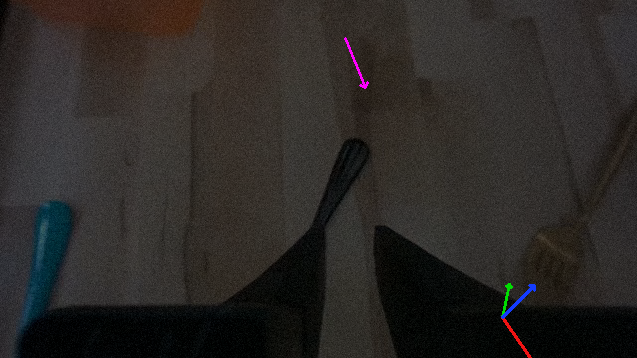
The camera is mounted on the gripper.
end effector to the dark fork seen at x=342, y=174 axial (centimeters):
8
